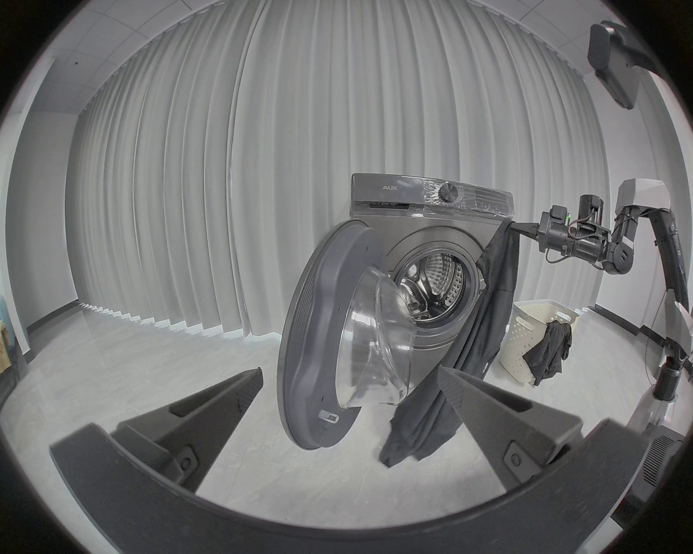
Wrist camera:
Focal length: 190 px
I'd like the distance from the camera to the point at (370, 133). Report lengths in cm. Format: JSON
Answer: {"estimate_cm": 89.5}
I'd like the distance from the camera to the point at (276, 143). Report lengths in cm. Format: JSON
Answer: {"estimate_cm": 81.6}
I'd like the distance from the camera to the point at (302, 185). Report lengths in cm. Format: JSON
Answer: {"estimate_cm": 88.5}
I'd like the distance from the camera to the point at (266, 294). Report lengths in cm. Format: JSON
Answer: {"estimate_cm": 106.3}
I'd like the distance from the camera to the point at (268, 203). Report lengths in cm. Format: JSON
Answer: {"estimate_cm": 90.0}
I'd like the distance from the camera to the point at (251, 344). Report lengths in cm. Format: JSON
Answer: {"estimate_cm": 105.3}
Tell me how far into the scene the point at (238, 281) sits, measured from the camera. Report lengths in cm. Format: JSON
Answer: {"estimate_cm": 101.0}
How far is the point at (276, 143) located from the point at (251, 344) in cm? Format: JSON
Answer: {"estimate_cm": 116.6}
